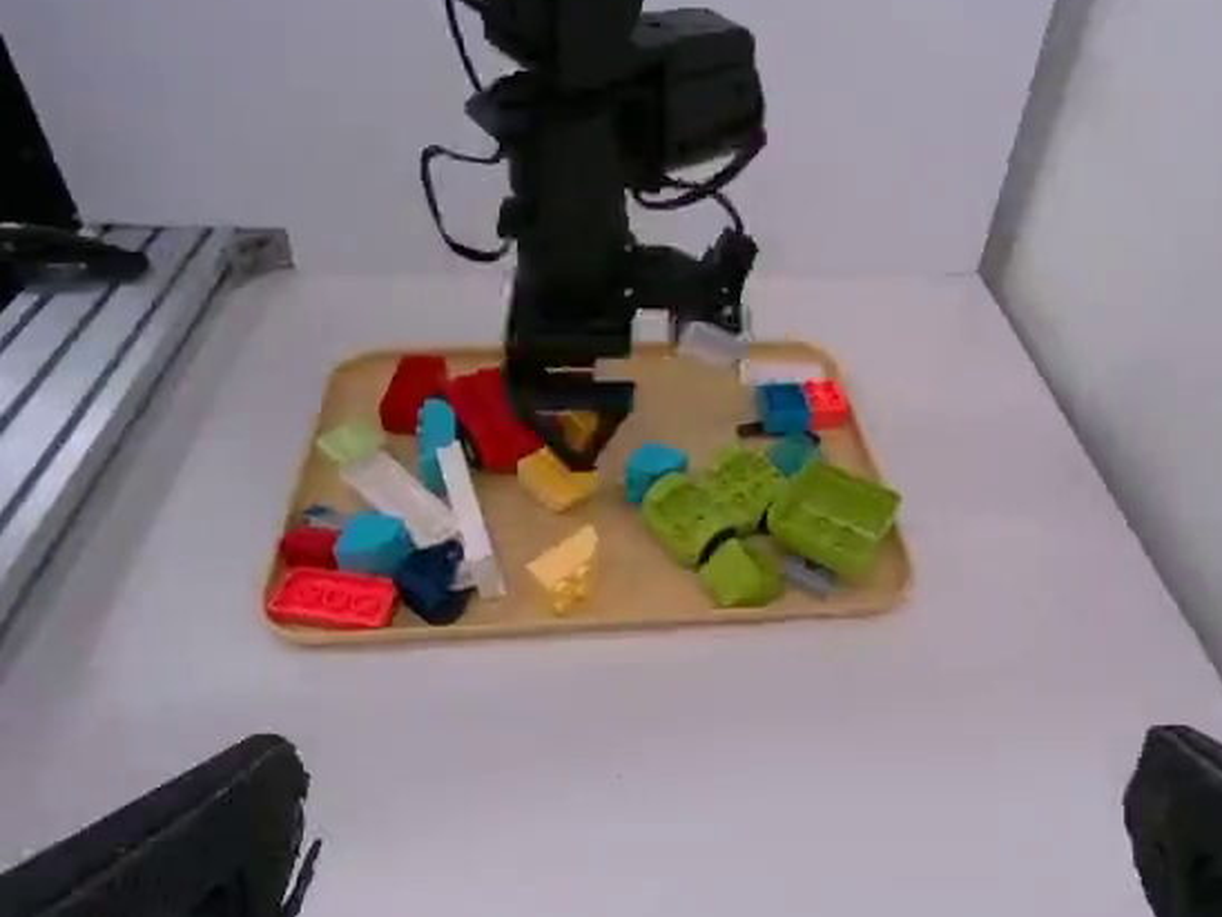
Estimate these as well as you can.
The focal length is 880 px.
What's the actual width across the green box-like block at 835,514?
(A) 12.9 centimetres
(B) 1.5 centimetres
(C) 6.4 centimetres
(D) 3.1 centimetres
C
Actual length of the red block at 315,599, please.
(A) 6.9 centimetres
(B) 3.4 centimetres
A
What's the depth of the red block at 315,599 in this frame?
(A) 68.1 centimetres
(B) 48.1 centimetres
B
The green box-like block at 835,514 or the tray at 692,404, which one's closer?
(A) the green box-like block
(B) the tray
A
